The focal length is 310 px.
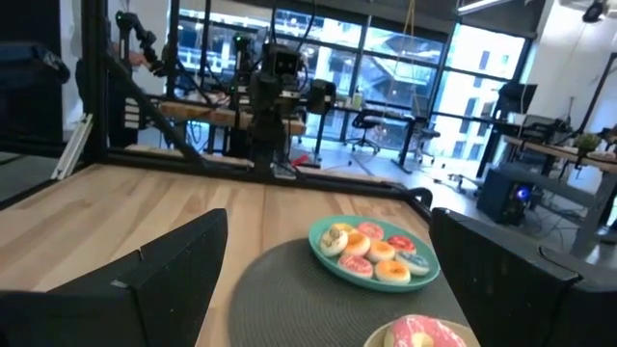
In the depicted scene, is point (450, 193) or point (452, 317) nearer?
point (452, 317)

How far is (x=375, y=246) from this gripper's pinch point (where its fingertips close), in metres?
0.394

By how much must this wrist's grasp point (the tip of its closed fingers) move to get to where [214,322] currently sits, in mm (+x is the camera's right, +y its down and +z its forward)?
(-104, 134, 208)

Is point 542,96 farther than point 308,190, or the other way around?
point 542,96

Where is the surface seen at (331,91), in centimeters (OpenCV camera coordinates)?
(4.5, -14.6, 56.7)

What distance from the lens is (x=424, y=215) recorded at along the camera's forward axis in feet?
2.271

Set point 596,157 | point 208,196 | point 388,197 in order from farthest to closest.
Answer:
point 596,157
point 388,197
point 208,196

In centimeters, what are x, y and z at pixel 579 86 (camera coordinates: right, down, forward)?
(345.4, -108.3, 392.7)

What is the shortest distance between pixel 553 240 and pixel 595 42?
267.8cm

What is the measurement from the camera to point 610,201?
2.662m

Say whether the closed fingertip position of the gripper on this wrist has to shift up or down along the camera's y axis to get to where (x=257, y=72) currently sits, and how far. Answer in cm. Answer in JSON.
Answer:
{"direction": "up", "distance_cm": 18.8}

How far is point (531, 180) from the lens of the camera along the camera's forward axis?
3124 mm

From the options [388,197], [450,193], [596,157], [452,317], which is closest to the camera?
[452,317]

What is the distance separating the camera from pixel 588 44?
12.664 ft

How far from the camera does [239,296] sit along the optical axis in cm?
35.8

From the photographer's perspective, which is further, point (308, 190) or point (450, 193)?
point (450, 193)

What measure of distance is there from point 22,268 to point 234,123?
127.0cm

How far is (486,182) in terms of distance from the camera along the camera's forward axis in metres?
3.449

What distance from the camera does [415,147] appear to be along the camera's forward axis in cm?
460.5

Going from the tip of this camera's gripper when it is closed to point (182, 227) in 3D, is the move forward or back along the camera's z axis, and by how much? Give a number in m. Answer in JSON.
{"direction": "back", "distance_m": 0.020}

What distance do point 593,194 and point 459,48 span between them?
8.479 ft

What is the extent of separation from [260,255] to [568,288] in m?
0.412

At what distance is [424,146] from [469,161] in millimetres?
728

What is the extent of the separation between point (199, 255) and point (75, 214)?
500mm

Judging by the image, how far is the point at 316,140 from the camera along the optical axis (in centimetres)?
408.1

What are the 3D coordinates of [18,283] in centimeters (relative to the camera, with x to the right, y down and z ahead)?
(-29.8, 11.6, 32.3)

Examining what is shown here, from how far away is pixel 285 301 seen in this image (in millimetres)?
363
